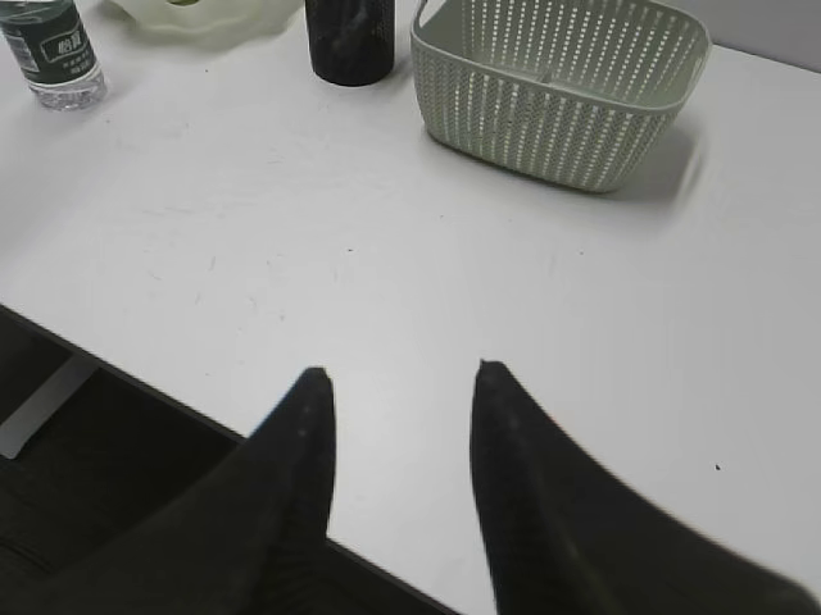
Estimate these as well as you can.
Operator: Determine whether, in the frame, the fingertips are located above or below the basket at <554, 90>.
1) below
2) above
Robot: 1) below
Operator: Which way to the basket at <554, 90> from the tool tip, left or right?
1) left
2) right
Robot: 2) right
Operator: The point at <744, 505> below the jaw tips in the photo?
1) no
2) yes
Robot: 2) yes
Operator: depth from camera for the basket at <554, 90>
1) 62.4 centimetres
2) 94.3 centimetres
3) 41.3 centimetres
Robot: 3) 41.3 centimetres
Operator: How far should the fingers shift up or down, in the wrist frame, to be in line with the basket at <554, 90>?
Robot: 1.8 centimetres up
